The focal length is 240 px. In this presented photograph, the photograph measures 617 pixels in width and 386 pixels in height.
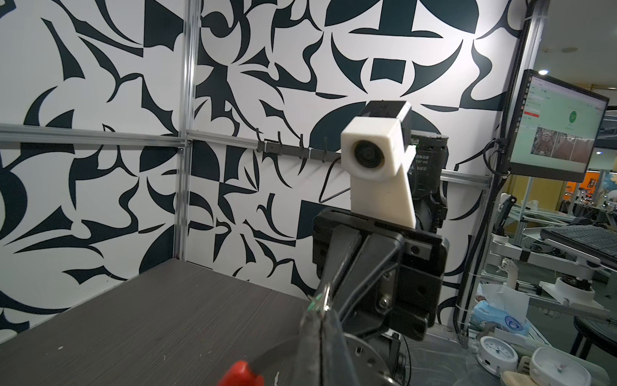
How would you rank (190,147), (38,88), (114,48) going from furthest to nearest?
(190,147)
(114,48)
(38,88)

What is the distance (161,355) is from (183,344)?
0.146 feet

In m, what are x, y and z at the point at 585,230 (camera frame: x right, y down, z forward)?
(0.628, 0.080, 0.514)

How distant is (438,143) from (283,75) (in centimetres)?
69.5

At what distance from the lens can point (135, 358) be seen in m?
0.532

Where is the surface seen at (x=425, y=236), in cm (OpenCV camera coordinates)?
(8.3, 2.9, 16.7)

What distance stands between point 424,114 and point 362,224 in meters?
0.636

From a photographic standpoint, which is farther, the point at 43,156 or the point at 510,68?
the point at 510,68

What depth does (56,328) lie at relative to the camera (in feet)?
1.925

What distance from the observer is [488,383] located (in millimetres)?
553

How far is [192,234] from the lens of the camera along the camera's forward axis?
978 millimetres

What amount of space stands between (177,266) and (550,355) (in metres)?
1.096

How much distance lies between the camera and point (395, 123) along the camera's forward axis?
0.436 feet

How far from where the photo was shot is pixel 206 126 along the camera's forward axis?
89.9 cm

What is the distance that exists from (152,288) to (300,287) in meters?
0.467

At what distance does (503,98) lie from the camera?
623 mm

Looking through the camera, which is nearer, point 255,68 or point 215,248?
point 255,68

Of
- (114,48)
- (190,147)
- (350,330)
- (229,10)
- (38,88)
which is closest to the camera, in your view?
(350,330)

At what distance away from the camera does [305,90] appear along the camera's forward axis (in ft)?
2.546

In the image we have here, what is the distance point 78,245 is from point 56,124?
0.959ft

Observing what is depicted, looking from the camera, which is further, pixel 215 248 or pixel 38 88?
pixel 215 248

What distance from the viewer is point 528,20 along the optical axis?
22.39 inches

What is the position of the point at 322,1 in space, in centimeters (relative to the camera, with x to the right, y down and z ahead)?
(4.3, -55.0, 72.6)
